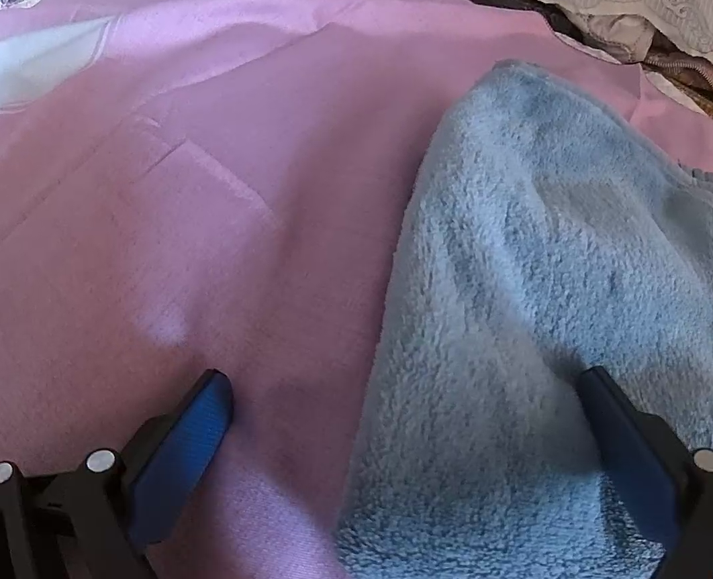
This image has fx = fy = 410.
Q: Estimate the camera's range to the pink bedspread at column 138, row 255. Round it.
A: 12 cm
Q: Is the gap between the camera and the fluffy light-blue garment at column 548, row 329 smaller than 8 cm? Reply YES or NO.
A: NO
Q: How far does the spot at column 78, row 216 lie from the point of view of this shot? Round it.
A: 12 cm
